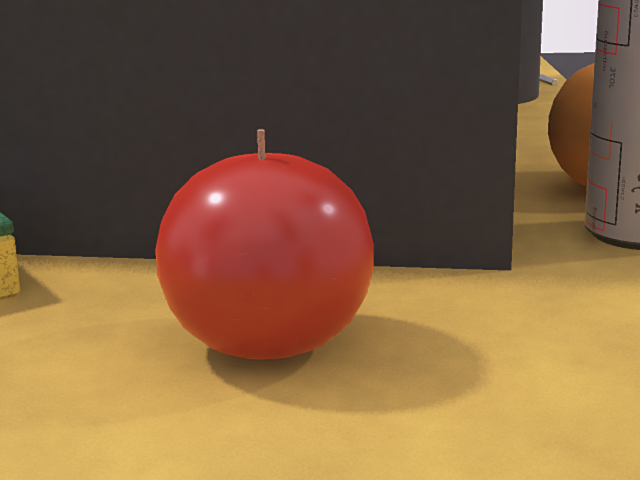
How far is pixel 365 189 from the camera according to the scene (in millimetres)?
481

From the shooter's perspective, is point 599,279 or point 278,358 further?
point 599,279

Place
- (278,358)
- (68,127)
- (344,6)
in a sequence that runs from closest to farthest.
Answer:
1. (278,358)
2. (344,6)
3. (68,127)

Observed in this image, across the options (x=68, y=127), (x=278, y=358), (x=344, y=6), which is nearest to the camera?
(x=278, y=358)

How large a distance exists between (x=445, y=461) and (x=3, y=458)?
135 mm

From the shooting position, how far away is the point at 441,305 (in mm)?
447

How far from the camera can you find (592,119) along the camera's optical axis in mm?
509

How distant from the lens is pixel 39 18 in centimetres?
47.8

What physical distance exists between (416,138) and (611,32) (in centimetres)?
10.0

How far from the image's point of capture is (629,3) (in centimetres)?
47.3

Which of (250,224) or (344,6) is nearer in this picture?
(250,224)

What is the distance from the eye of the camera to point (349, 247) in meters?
0.375

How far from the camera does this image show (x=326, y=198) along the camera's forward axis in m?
0.375

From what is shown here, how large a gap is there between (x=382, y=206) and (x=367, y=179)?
1.4cm

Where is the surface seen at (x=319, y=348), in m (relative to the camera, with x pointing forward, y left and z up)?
(0.409, 0.000, -0.040)

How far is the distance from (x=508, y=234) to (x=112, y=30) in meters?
0.193

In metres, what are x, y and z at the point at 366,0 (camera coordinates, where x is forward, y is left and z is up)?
(0.455, -0.019, 0.099)

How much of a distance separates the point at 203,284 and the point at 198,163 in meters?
0.132

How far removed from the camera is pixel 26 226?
51.1 cm

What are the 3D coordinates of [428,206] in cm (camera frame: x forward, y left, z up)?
(48.0, -4.7, 1.5)

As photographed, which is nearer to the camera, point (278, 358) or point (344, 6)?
point (278, 358)

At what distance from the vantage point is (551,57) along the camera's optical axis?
509.4 cm

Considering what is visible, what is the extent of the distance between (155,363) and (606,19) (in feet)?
0.820
